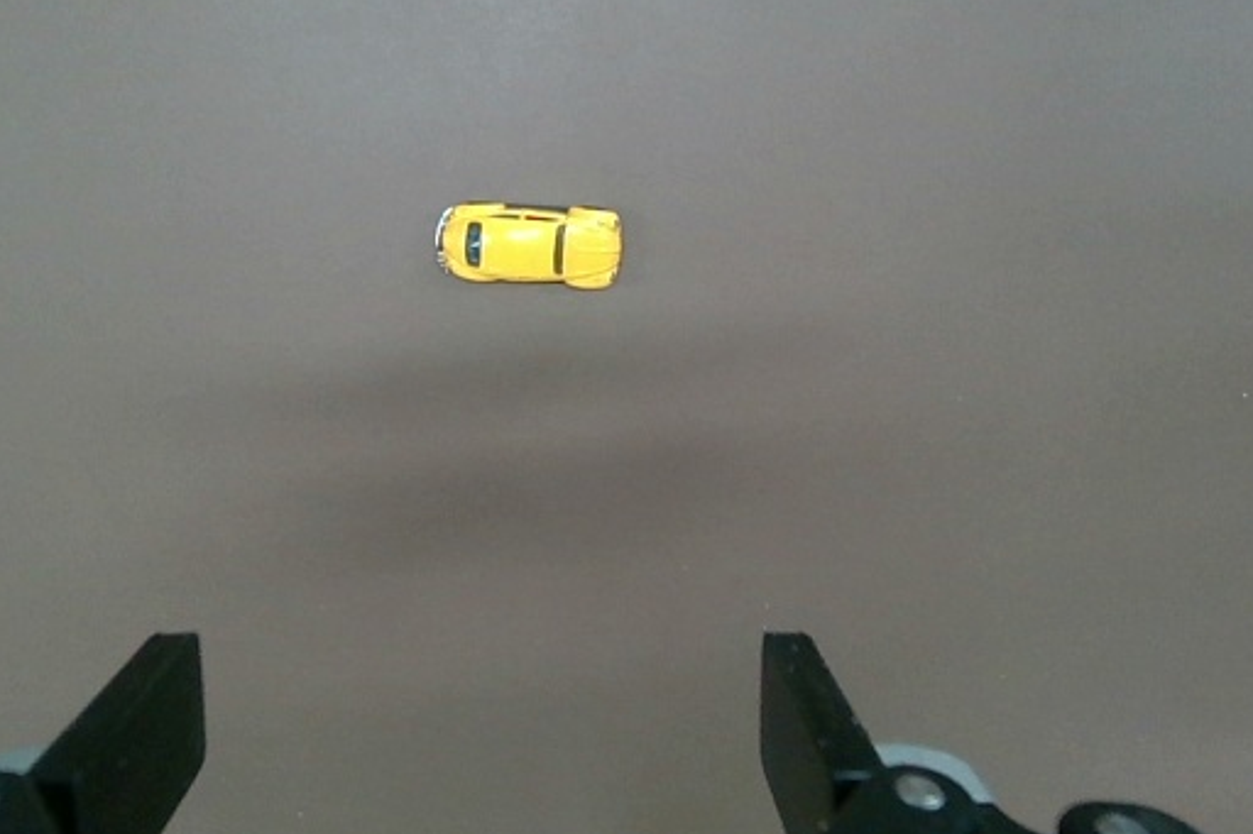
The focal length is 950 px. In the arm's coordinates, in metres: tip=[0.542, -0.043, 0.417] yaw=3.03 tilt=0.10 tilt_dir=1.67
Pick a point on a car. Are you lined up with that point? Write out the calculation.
Car: at (527, 248)
Where the gripper would land: (515, 278)
Offset right in the picture ~ 0.007 m
Offset up in the picture ~ 0.018 m
Picture right, in the arm's axes = (cos(yaw), sin(yaw)) = (cos(3.03), sin(3.03)) = (-0.994, 0.111)
Picture up, in the arm's axes = (-sin(yaw), cos(yaw)) = (-0.111, -0.994)
Move = offset right * picture right + offset up * picture up = 0.007 * (-0.994, 0.111) + 0.018 * (-0.111, -0.994) = (-0.009, -0.017) m
New position = tip + move = (0.542, -0.043) + (-0.009, -0.017) = (0.533, -0.060) m
Distance to move = sqrt((-0.009)**2 + (-0.017)**2) = 0.019 m
Lined up (within 0.02 m)? 0.019 < 0.02, so yes
